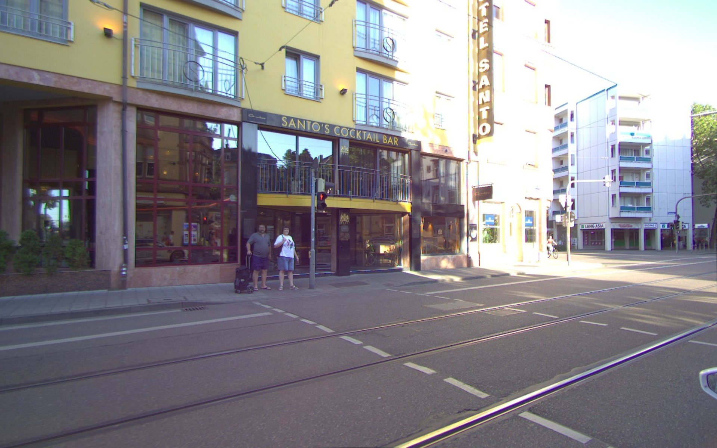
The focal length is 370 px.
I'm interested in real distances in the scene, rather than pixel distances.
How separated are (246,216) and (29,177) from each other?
683 cm

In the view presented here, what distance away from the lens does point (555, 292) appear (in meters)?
9.75

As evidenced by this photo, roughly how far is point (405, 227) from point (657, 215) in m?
44.8

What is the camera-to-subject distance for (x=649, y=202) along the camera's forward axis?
44478mm

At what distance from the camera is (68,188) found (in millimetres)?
12260

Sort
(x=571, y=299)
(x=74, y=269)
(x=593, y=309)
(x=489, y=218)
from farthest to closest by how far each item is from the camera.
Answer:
1. (x=489, y=218)
2. (x=74, y=269)
3. (x=571, y=299)
4. (x=593, y=309)

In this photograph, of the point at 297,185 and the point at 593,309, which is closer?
the point at 593,309

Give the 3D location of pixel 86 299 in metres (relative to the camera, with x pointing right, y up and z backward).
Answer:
(-6.21, -1.59, -8.29)

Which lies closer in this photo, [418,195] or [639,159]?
[418,195]

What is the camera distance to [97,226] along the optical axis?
32.1 ft

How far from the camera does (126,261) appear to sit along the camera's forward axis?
996cm

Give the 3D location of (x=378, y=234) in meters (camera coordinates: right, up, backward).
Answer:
(0.74, -0.33, -15.85)

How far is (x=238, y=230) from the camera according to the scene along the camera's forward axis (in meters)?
11.6

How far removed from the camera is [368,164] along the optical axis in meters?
14.9

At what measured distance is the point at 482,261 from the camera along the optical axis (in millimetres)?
18102

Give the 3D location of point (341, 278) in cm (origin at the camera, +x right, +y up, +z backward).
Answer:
(-65, -169, -1243)

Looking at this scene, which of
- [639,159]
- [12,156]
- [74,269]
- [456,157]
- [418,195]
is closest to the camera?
[74,269]

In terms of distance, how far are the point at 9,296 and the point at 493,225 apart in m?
19.2

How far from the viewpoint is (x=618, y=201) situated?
44.1m

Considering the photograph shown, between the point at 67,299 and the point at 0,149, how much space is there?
5.39 meters

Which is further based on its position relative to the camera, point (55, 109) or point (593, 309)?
point (55, 109)

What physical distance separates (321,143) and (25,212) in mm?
9135

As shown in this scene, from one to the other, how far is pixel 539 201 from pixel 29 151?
22.8 metres
